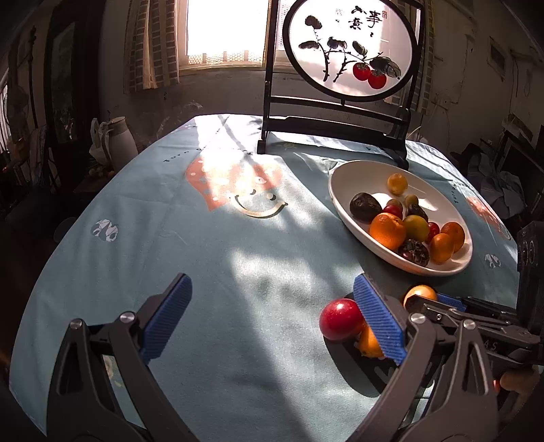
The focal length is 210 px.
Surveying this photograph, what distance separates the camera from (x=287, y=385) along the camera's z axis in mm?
122

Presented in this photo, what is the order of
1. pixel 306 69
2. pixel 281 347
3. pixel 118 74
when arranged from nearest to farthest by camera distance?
pixel 281 347 → pixel 306 69 → pixel 118 74

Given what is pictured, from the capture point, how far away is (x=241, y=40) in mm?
757

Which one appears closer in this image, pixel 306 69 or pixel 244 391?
pixel 244 391

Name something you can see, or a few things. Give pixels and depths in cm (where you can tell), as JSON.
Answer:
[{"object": "round painted screen", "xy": [350, 48], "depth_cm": 31.8}, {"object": "red fruit", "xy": [341, 324], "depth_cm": 14.0}, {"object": "blue tablecloth", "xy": [204, 238], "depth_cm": 22.6}, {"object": "white jug", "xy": [119, 143], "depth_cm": 66.5}, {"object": "plate", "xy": [343, 204]}]

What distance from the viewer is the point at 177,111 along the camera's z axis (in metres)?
0.971

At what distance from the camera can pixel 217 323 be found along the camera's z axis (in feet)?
0.518

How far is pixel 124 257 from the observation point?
0.190 meters

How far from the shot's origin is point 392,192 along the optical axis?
1.068 feet

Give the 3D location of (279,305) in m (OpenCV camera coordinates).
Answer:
(0.007, 0.081, 0.177)

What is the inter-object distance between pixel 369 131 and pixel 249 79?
735 millimetres

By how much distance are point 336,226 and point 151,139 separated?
123.9 cm

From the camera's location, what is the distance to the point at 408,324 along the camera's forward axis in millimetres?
63

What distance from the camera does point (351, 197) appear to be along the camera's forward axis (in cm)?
30.5

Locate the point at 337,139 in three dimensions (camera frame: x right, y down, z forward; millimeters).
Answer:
(178, -207, 525)

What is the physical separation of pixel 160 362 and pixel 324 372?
5.32 inches

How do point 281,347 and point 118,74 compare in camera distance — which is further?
point 118,74

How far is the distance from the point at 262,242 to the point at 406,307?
16.6 centimetres
